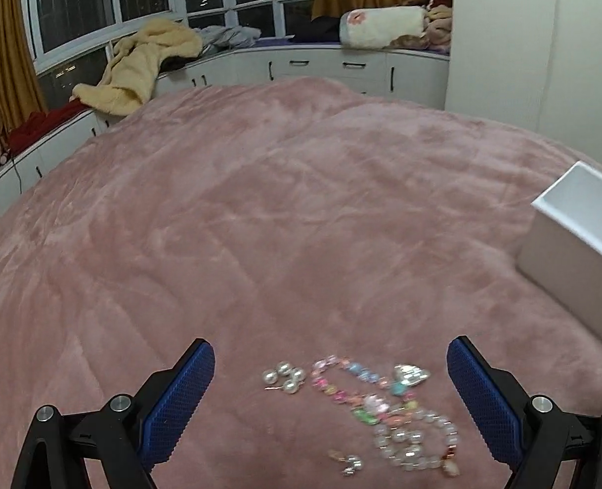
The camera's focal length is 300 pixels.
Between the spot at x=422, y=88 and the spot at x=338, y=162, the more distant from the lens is the spot at x=422, y=88.
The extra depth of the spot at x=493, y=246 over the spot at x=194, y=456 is 122 mm.
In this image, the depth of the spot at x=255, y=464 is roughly 179 mm.
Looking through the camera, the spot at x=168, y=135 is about 654 mm away.
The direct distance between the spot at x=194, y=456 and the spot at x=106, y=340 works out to 150 mm.
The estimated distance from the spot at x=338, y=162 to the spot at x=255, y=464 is 396 mm.
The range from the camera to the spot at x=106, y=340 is 252 mm.
